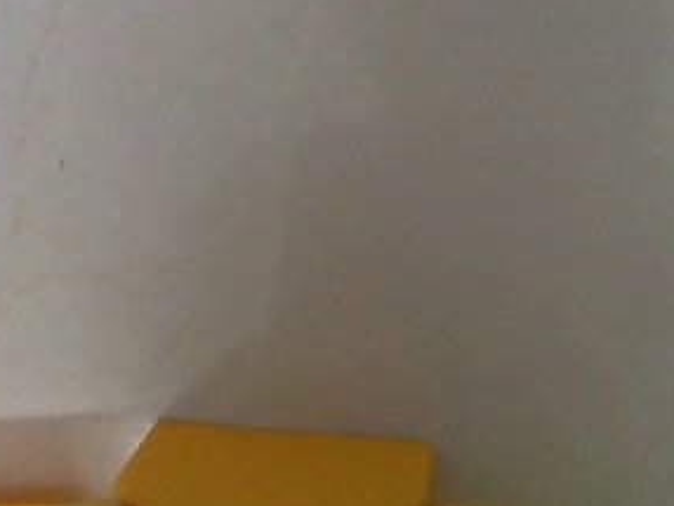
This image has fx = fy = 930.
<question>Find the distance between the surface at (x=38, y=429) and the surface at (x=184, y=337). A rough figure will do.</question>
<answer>1 inch.</answer>
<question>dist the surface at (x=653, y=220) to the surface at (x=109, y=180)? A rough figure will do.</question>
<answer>2 inches.</answer>
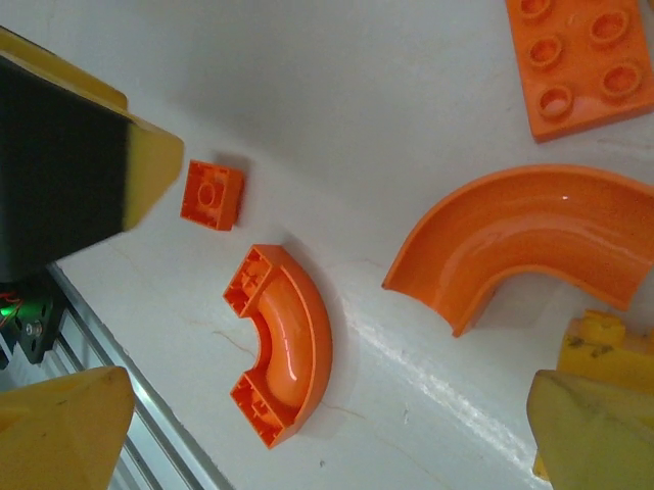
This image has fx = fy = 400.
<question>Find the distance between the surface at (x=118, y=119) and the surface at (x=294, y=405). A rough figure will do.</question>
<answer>5 inches.</answer>
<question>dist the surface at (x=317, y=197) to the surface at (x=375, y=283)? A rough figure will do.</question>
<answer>2 inches.</answer>
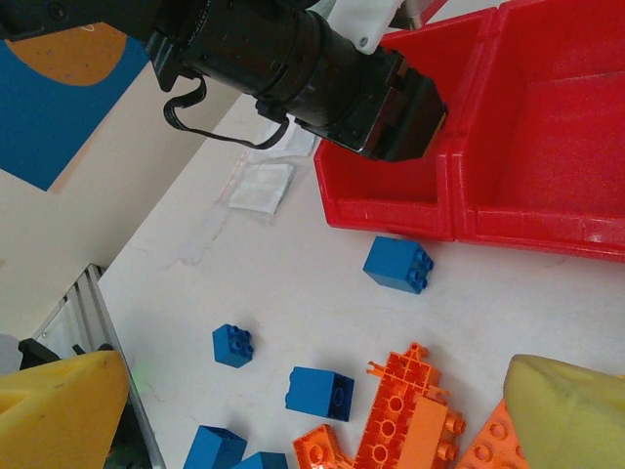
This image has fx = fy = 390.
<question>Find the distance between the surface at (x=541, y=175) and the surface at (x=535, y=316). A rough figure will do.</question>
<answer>4 inches.</answer>
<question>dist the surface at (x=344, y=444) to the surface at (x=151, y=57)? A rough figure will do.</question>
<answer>11 inches.</answer>
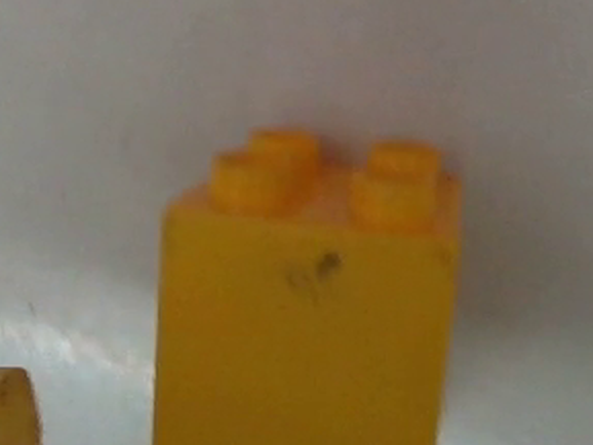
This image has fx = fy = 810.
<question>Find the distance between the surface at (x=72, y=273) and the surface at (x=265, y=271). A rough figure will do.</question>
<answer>2 inches.</answer>
